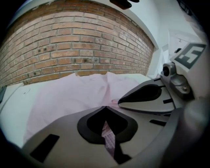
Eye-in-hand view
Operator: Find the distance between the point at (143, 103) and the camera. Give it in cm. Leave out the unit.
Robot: 6.3
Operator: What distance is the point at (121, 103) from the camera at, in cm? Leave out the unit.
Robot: 9.5
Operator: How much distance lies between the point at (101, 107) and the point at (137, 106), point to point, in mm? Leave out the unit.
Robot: 68
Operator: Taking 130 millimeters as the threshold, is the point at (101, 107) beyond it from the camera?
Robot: no
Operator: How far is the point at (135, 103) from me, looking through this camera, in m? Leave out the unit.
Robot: 0.073
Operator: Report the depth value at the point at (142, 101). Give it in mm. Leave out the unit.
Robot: 67
